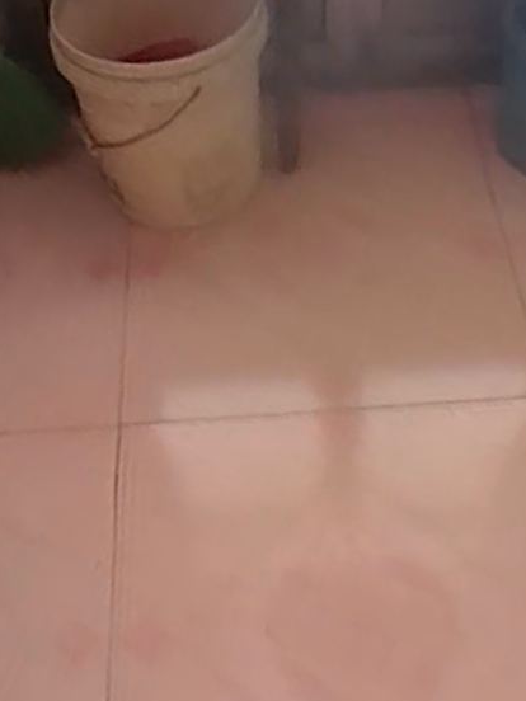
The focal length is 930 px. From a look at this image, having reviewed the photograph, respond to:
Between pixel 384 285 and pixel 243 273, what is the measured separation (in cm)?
21.4

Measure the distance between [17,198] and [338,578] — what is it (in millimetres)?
808

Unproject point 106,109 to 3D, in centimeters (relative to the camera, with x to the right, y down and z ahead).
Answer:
(-22.0, -33.7, 129.7)

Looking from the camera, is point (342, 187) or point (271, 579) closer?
point (271, 579)

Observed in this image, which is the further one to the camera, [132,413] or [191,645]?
[132,413]

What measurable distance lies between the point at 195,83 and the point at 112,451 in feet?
1.67

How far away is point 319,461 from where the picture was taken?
1.25 m

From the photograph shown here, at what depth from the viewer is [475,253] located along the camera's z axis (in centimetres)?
140.3

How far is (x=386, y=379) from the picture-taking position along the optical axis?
1.32 metres

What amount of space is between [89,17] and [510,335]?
801mm

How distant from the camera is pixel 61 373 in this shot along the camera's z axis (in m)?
1.34

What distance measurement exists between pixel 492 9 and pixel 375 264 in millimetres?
482

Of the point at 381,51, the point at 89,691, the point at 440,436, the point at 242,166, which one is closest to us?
the point at 89,691

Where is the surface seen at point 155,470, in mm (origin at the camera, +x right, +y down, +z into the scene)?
(-145, 162, 1259)

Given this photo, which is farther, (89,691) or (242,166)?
(242,166)

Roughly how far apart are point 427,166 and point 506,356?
343mm

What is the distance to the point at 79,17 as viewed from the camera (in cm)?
143.9

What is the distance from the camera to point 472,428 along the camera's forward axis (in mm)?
1275

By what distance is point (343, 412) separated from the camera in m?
1.30

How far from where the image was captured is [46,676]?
1.14 m

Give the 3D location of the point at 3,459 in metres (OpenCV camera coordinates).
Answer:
(-0.355, 0.148, 1.274)

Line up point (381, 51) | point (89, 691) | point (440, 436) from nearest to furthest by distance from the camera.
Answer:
point (89, 691) < point (440, 436) < point (381, 51)

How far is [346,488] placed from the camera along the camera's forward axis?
1.23 metres
